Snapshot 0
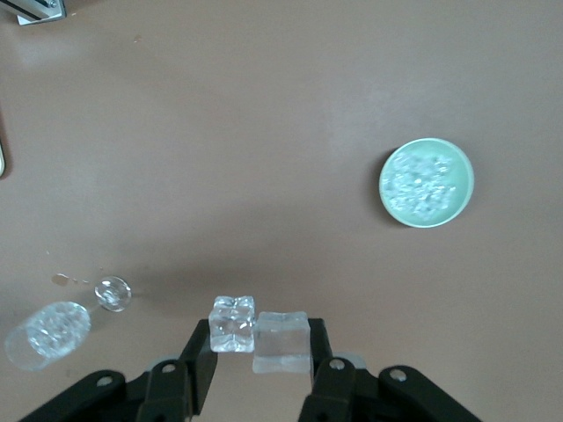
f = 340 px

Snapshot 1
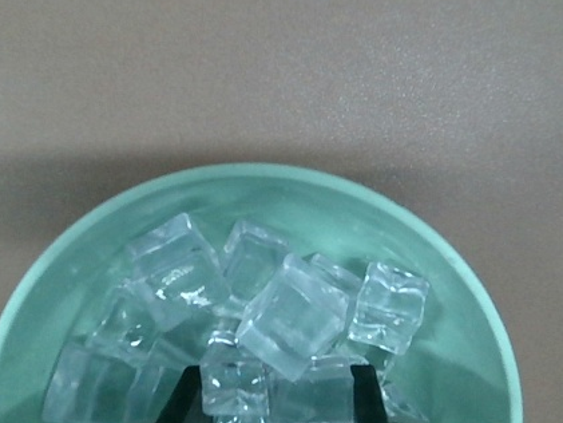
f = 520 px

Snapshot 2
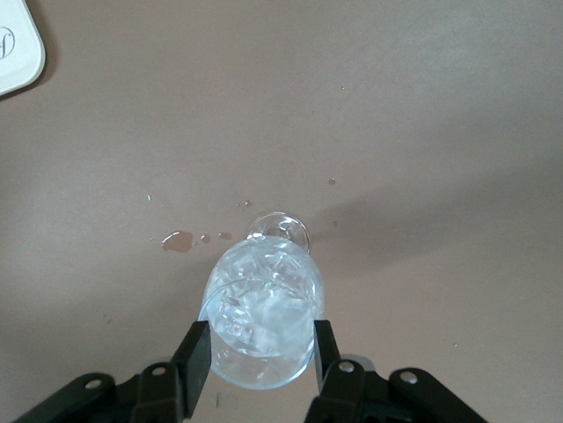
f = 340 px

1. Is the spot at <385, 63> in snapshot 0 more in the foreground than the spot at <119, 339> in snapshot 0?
Yep.
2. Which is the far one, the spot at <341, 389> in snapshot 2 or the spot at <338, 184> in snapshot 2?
The spot at <338, 184> in snapshot 2.
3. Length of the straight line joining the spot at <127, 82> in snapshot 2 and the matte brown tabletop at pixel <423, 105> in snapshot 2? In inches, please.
11.9 inches.
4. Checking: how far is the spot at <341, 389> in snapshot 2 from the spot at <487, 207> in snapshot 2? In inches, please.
12.6 inches.
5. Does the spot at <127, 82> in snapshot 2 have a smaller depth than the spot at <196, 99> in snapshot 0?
Yep.
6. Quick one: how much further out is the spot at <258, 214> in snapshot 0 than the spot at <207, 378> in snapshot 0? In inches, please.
17.8 inches.
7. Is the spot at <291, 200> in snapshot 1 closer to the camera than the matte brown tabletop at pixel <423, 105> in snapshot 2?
Yep.
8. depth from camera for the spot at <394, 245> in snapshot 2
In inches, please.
14.2 inches.
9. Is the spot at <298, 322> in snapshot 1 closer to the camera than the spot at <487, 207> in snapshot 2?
Yep.
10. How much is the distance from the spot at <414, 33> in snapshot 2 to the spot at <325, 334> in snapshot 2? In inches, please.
12.3 inches.
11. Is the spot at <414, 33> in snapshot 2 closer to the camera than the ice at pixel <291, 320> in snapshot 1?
Nope.
